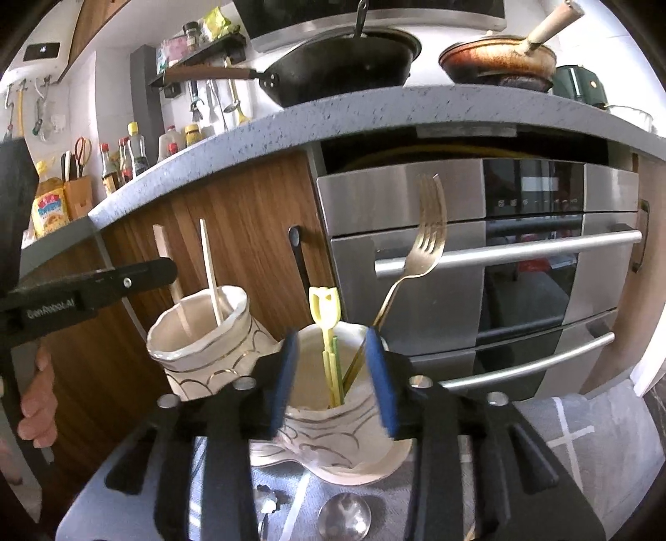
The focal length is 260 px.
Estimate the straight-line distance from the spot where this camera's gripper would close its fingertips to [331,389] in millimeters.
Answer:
40

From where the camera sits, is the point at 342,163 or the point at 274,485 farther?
the point at 342,163

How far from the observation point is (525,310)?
316mm

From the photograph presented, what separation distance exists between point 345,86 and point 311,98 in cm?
7.3

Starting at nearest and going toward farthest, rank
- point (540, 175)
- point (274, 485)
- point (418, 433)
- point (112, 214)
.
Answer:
point (418, 433)
point (274, 485)
point (540, 175)
point (112, 214)

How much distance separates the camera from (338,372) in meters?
0.149

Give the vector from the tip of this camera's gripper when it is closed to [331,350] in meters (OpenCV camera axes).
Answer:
(0.000, 0.010, 0.021)

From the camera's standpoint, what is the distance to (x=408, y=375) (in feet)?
0.274

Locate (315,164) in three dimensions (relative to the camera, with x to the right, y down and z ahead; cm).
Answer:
(-1.7, -12.9, 28.5)

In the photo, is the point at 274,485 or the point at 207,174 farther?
the point at 207,174

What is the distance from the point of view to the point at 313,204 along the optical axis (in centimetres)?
29.6

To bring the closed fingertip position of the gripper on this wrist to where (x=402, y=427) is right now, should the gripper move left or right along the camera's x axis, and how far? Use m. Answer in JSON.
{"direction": "right", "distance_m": 0.020}

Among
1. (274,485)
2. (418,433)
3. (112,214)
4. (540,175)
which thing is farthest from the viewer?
(112,214)

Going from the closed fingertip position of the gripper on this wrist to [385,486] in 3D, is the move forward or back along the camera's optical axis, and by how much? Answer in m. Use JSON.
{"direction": "forward", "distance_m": 0.022}

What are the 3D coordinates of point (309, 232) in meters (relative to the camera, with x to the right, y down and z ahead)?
(-0.025, -0.049, 0.313)

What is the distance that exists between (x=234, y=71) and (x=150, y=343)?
46.8 centimetres

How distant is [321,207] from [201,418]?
26.6 centimetres

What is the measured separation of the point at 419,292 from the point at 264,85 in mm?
489

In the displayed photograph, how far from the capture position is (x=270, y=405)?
7.1cm

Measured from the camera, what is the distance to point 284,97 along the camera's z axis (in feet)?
1.415

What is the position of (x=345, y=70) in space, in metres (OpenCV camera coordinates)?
(0.029, -0.368, 0.359)

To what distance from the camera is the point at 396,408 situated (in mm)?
69

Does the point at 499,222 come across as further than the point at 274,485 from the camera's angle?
Yes

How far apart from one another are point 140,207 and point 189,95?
73.1 centimetres

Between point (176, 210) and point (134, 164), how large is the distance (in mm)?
470

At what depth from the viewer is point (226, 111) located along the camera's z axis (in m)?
0.673

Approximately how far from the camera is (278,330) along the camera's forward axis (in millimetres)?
390
